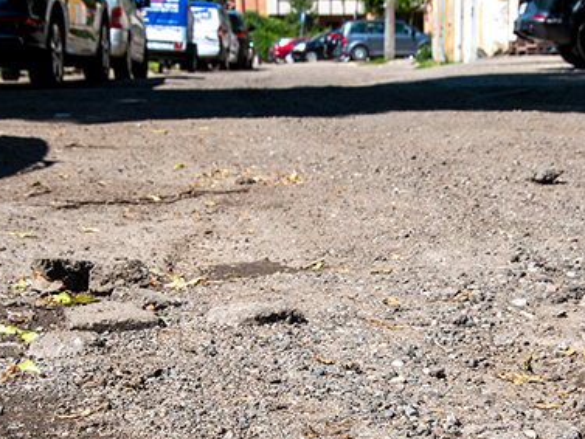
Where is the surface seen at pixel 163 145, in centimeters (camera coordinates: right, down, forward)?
(-78, -45, 585)

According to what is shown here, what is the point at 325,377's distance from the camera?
241 cm

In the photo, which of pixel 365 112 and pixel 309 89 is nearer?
pixel 365 112

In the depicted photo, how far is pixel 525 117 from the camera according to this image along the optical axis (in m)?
6.63

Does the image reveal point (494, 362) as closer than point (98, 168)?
Yes

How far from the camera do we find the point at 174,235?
12.7 feet

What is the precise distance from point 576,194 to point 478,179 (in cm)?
52

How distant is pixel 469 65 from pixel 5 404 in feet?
51.2

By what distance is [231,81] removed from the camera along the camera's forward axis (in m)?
14.8

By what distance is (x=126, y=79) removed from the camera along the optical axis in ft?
46.6

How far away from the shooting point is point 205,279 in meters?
3.32

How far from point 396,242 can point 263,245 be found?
511 mm

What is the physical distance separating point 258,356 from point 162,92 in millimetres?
8042

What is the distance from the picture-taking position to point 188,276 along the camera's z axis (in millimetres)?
3358

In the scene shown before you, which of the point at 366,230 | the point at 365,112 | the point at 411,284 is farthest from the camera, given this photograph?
the point at 365,112

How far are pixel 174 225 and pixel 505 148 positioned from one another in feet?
7.18

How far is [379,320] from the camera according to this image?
112 inches

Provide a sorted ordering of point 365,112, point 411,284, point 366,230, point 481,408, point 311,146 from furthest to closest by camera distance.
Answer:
point 365,112 > point 311,146 > point 366,230 > point 411,284 > point 481,408

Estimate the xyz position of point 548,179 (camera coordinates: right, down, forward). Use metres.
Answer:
(1.19, -0.19, 4.55)

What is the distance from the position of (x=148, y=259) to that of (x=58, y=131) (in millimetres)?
3148

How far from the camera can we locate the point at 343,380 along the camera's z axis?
2387 millimetres

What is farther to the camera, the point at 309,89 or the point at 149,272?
the point at 309,89

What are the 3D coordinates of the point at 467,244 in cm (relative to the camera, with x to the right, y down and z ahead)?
(66, 9, 367)
